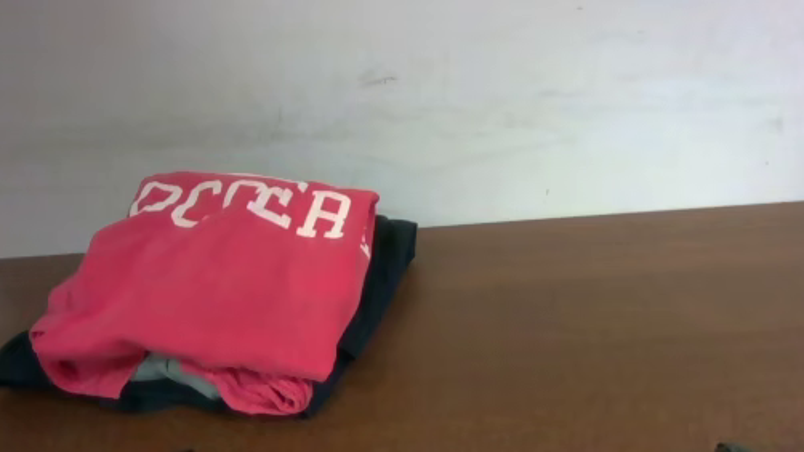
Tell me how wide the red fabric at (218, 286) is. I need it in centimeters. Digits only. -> 20.0
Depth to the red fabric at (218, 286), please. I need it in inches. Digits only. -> 13.5
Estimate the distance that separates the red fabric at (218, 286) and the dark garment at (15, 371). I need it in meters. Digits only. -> 0.192
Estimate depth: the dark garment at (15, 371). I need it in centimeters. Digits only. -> 38.8
